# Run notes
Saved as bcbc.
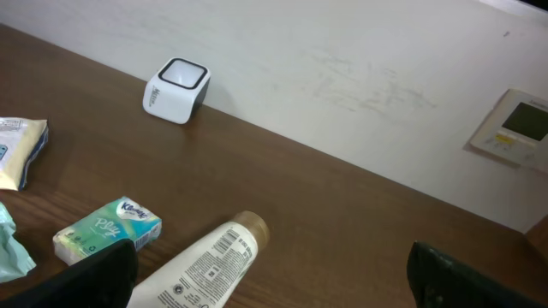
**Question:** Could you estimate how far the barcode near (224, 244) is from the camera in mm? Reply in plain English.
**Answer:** Roughly 260 mm from the viewpoint.

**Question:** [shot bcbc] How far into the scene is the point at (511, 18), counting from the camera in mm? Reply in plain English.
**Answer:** Around 473 mm.

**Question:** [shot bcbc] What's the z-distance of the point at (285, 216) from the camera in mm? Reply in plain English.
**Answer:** Roughly 395 mm.

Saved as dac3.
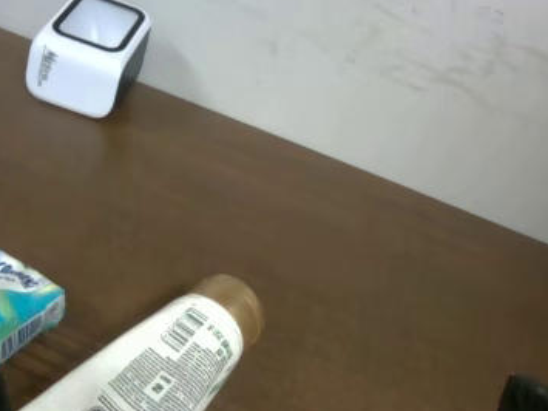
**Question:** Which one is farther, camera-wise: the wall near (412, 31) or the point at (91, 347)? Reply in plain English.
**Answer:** The farther one is the wall near (412, 31).

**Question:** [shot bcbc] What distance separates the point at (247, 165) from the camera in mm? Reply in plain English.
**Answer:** It's roughly 479 mm from the lens.

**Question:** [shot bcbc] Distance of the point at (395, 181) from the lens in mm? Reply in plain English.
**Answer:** It's about 628 mm away.

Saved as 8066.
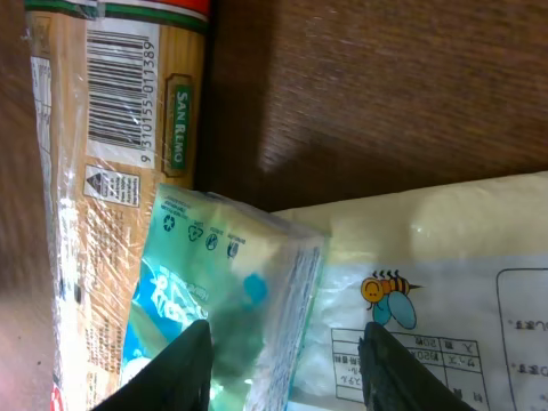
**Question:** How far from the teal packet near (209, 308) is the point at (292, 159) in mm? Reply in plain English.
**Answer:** Just about 57 mm.

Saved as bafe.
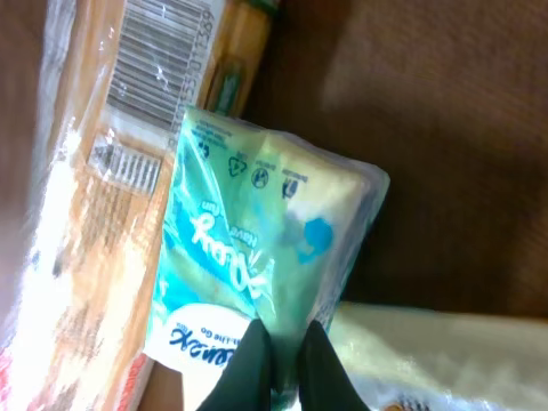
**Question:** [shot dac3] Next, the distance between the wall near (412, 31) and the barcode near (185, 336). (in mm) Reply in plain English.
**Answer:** They're about 433 mm apart.

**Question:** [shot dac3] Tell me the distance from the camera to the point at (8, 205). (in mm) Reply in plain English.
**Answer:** The point at (8, 205) sits about 350 mm away.

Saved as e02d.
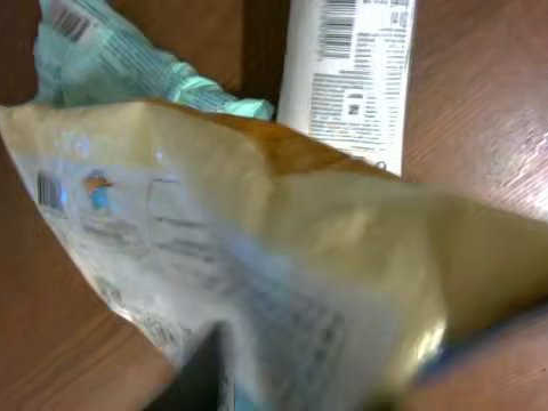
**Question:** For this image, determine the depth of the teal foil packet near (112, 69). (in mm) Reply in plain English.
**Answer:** About 179 mm.

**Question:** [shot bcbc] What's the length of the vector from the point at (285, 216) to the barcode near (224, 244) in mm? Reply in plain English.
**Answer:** approx 150 mm

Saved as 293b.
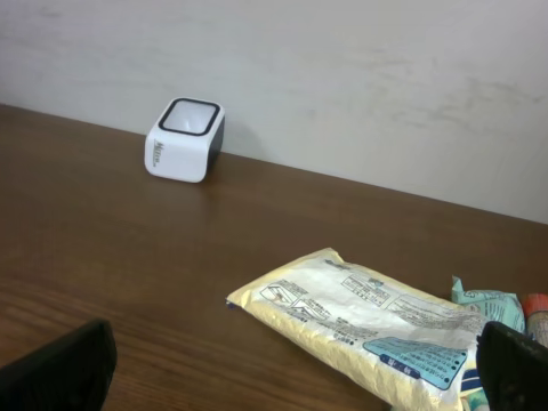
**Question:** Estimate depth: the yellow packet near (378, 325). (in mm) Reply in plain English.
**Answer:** 287 mm.

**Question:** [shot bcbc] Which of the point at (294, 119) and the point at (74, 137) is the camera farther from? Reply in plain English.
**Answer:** The point at (294, 119) is deeper.

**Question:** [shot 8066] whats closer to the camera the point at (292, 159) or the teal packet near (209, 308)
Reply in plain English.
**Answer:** Looks like the teal packet near (209, 308).

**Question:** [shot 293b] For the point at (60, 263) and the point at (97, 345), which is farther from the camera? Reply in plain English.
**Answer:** The point at (60, 263) lies farther out.

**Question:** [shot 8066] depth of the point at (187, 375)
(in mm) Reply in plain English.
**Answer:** 74 mm, roughly.

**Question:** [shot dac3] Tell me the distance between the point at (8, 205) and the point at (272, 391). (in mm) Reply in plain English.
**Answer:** About 226 mm.

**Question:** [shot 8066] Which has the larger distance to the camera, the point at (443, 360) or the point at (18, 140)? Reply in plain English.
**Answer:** I'd go with the point at (18, 140).

